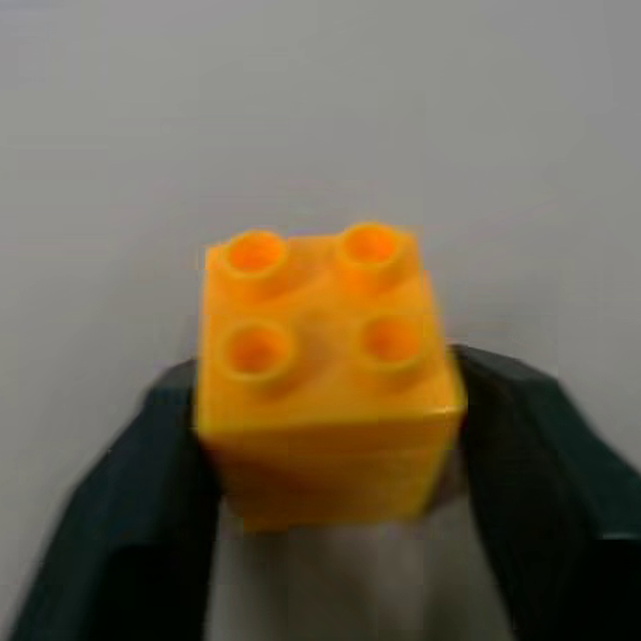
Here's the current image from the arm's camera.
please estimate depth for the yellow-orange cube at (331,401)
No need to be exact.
7 centimetres
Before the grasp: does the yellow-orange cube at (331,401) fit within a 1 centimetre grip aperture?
nope
